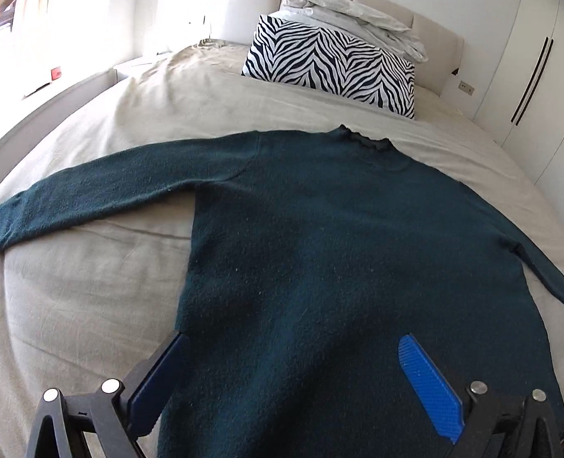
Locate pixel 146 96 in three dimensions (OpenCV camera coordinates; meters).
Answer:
(-0.325, -0.327, 0.487)

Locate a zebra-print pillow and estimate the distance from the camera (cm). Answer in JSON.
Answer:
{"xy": [330, 72], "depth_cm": 66.2}

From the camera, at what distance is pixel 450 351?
177 mm

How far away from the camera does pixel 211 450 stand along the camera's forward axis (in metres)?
0.102

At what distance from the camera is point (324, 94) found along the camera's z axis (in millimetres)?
658

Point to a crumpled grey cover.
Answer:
(351, 14)

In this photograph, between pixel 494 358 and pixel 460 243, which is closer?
pixel 494 358

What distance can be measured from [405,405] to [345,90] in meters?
0.785

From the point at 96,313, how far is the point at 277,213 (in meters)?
0.193

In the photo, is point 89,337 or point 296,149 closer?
point 89,337

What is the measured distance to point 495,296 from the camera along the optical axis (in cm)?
23.6

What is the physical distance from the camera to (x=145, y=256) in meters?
0.201

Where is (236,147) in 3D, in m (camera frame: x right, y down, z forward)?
(-0.063, -0.113, 0.335)

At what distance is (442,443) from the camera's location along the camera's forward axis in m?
0.112

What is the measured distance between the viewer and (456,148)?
1.990ft

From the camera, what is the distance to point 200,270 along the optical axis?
0.199 meters

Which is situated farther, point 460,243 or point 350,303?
point 460,243

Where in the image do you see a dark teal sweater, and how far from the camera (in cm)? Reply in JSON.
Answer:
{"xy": [335, 262], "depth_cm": 22.4}

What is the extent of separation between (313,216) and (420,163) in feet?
1.005

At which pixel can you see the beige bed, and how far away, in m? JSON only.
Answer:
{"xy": [87, 303], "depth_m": 0.157}

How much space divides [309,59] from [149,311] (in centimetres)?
78.2
